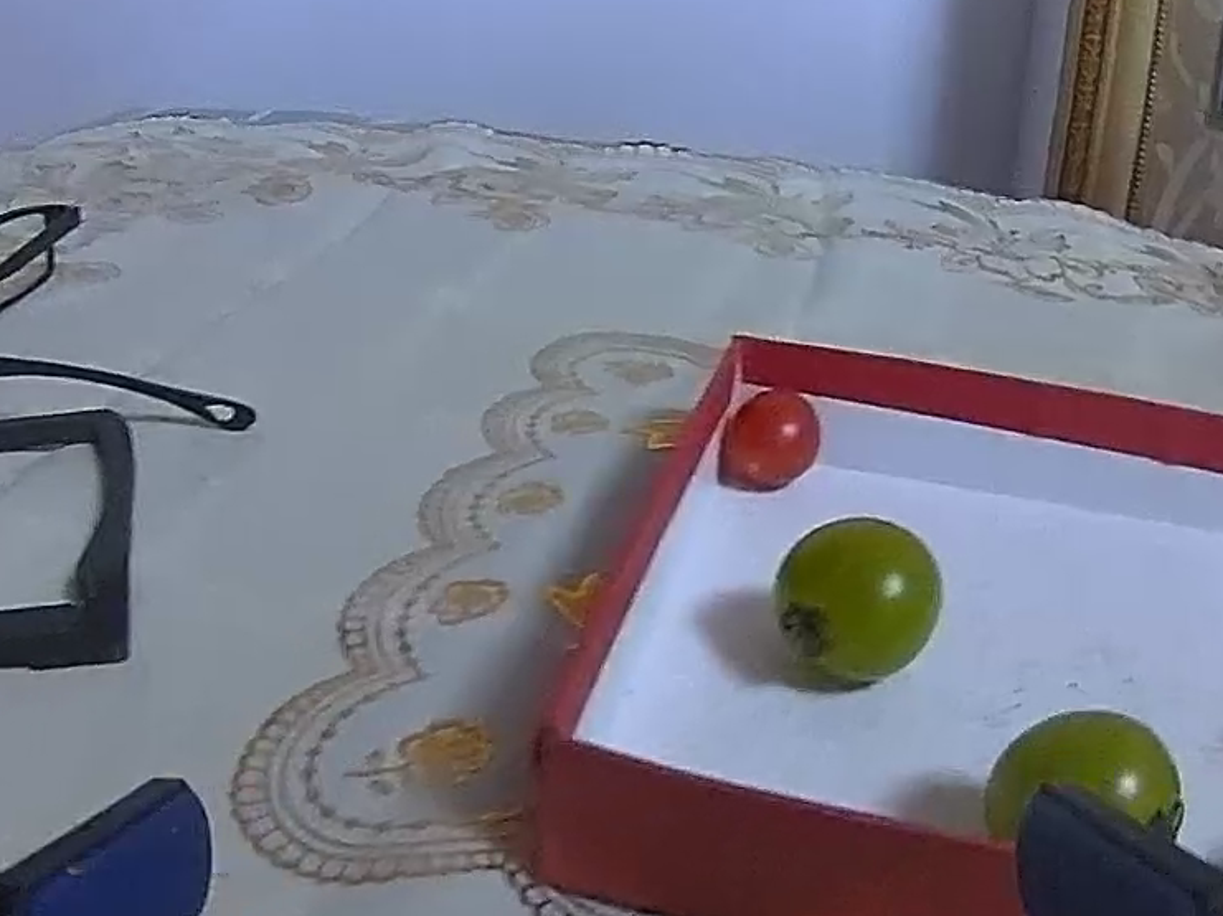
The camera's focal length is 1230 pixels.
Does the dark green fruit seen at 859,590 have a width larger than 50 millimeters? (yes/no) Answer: no
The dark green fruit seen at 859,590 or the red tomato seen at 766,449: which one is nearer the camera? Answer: dark green fruit
